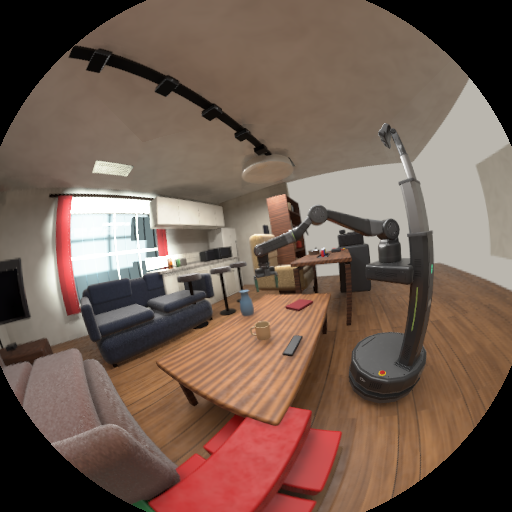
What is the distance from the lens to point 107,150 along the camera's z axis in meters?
1.308

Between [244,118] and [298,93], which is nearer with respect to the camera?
[298,93]

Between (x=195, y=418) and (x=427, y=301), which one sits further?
(x=195, y=418)

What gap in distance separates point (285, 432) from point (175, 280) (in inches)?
108.15

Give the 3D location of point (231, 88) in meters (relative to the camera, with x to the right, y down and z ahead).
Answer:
(-0.247, -1.687, 1.073)

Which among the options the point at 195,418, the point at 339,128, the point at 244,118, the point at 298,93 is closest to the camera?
the point at 195,418

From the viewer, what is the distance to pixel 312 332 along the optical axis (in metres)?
0.949

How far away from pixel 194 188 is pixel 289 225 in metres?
2.403

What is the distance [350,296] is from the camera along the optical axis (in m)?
1.603

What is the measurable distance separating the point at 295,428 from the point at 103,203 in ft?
12.881

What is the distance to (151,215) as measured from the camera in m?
2.661

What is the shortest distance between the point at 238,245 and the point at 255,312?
12.090 ft

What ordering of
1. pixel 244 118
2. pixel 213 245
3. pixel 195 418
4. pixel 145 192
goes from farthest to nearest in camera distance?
pixel 213 245 > pixel 145 192 > pixel 244 118 > pixel 195 418

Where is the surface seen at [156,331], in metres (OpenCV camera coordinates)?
(-1.187, 0.900, 1.616)

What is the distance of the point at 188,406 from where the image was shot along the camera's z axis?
2.563ft

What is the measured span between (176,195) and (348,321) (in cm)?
439.5

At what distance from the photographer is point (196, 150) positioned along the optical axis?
2128 mm

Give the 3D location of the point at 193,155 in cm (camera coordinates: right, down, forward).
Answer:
(-101.0, -162.5, 224.6)

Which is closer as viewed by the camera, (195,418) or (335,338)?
(195,418)

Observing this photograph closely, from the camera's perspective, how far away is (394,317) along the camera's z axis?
142.3cm

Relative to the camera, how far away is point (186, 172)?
9.023 feet

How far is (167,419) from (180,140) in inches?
116.73

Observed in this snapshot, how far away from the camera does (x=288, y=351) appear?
0.773 m
